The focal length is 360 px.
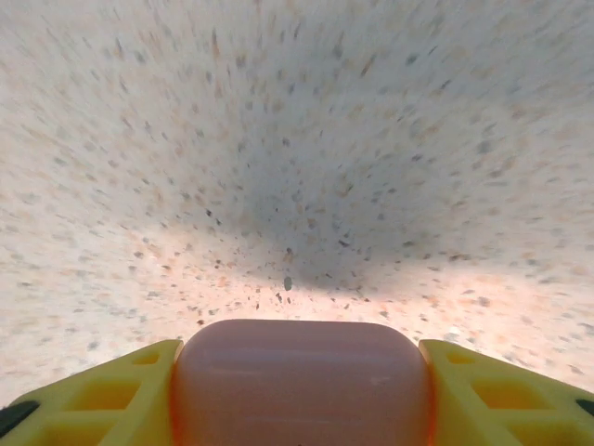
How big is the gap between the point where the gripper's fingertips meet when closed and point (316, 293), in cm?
4.8

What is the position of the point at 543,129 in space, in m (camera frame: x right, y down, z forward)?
(0.081, -0.032, 0.119)

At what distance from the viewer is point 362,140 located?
5.12 inches

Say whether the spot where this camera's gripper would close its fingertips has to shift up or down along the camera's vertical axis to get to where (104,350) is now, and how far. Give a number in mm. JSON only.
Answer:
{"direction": "down", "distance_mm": 20}

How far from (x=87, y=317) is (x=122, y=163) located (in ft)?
0.230

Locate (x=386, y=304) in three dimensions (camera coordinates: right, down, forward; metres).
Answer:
(0.033, 0.029, 0.135)

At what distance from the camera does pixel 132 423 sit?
61 millimetres

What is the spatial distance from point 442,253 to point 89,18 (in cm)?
16.4

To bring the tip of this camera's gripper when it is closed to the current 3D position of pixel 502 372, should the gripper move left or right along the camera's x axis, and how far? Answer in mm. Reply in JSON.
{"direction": "right", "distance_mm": 40}

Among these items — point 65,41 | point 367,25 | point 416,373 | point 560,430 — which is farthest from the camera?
point 65,41

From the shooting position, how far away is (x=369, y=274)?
0.444ft

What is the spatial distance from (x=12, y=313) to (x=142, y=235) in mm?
79

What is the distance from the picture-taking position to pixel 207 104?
0.139m

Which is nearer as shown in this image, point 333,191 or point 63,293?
point 333,191

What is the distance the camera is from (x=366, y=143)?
0.130 meters

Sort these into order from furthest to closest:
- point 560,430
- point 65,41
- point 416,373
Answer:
point 65,41, point 416,373, point 560,430

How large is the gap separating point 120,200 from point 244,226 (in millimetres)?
55

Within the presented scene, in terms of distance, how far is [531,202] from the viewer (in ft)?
0.402

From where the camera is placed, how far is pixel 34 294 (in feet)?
0.535

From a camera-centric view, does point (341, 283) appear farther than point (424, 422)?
Yes

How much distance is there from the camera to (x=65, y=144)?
0.151 metres

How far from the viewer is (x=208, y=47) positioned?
13.6cm

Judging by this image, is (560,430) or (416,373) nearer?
(560,430)

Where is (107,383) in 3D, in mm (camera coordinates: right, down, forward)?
(-38, 31, 72)

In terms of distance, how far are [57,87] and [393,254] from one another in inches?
5.98

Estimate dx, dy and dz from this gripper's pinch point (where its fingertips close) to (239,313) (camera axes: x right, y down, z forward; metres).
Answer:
(-0.025, 0.000, 0.053)

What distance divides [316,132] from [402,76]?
3.5 cm
